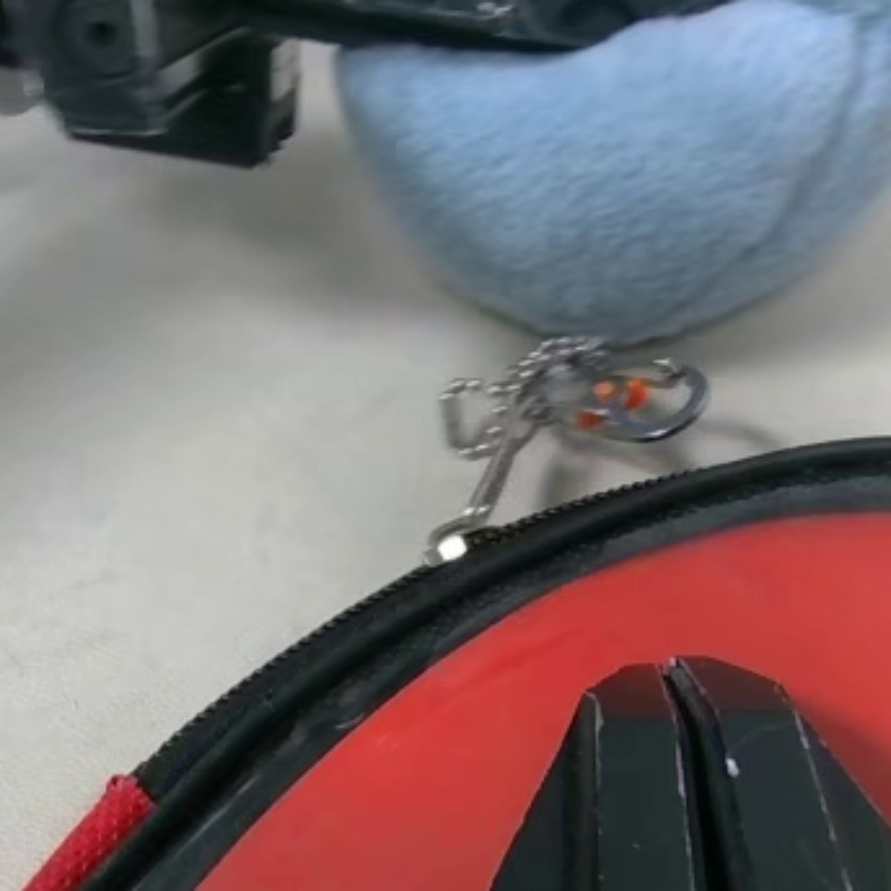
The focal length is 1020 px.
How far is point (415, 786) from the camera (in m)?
0.102
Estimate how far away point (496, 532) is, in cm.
12.3
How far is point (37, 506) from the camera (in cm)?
15.9
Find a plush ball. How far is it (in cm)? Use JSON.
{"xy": [633, 185], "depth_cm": 12.8}
